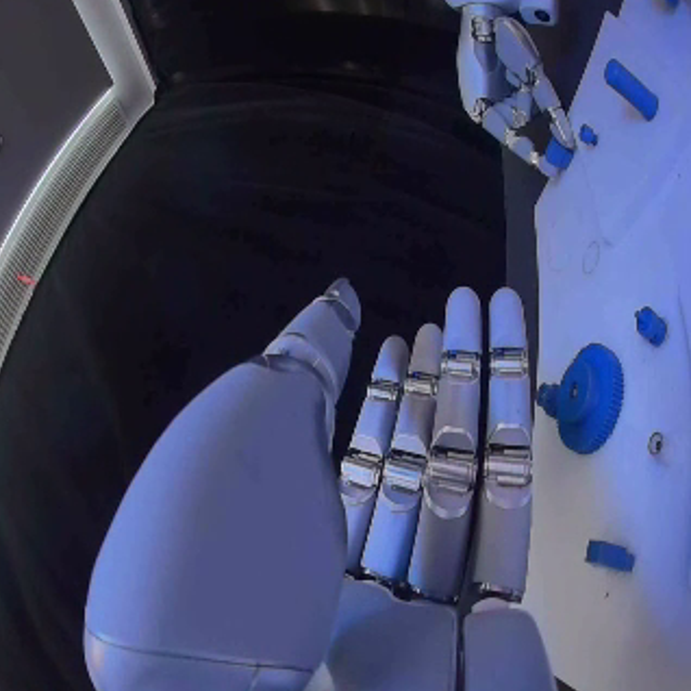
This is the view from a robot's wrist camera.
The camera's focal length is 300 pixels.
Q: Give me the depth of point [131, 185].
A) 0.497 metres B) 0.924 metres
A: B) 0.924 metres
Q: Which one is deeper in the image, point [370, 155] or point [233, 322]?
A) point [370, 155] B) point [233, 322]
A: A) point [370, 155]
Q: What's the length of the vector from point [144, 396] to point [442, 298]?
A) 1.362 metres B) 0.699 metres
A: B) 0.699 metres
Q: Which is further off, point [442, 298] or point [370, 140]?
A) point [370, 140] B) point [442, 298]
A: A) point [370, 140]
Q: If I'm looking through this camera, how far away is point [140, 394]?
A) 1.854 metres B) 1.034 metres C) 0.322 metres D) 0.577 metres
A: D) 0.577 metres
